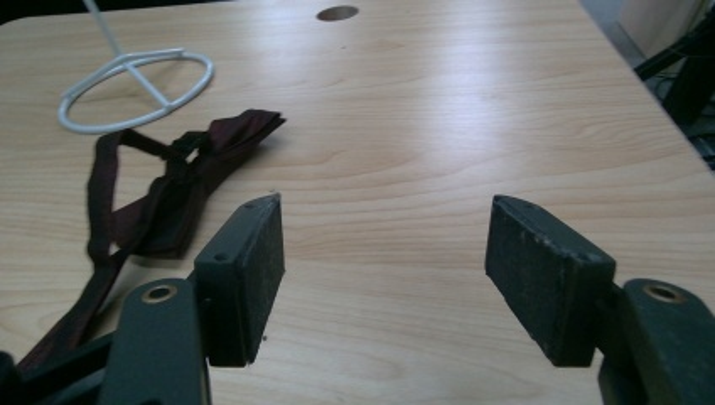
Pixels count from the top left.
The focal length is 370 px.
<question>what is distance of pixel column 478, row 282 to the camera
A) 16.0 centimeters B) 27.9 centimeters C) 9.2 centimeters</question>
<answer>A</answer>
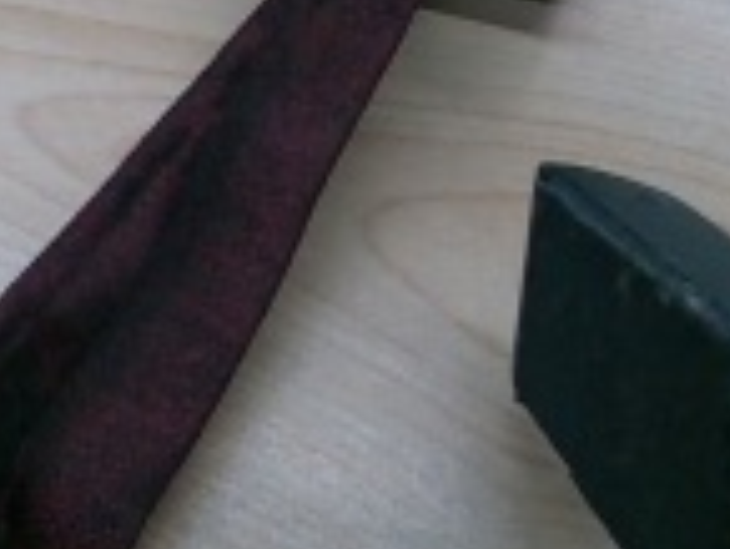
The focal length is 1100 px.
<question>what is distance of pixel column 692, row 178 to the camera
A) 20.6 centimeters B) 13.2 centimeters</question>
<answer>B</answer>
